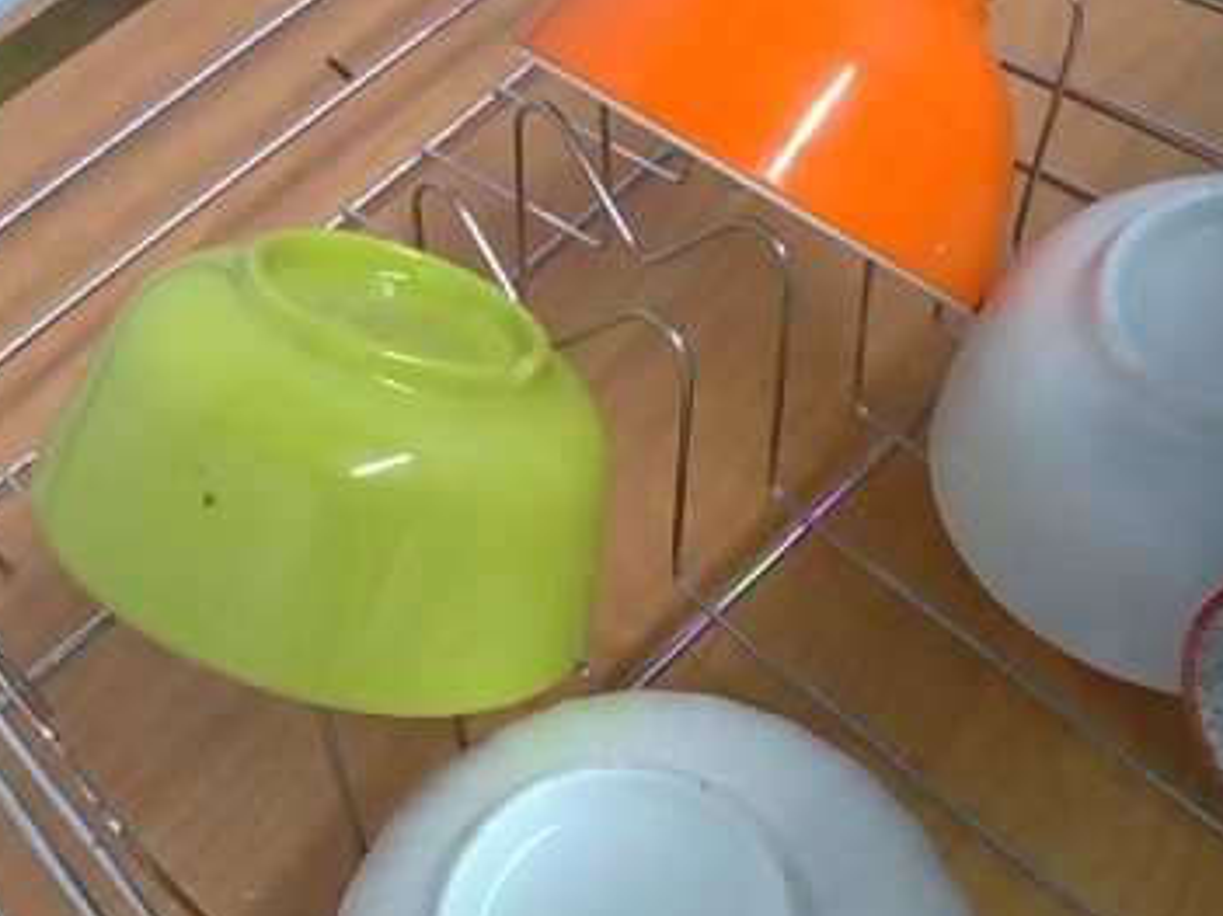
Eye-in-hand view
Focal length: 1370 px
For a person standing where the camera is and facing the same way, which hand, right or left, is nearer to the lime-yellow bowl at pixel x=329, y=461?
left

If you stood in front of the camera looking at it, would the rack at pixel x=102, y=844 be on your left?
no

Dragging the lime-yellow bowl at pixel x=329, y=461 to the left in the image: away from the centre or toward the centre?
away from the centre

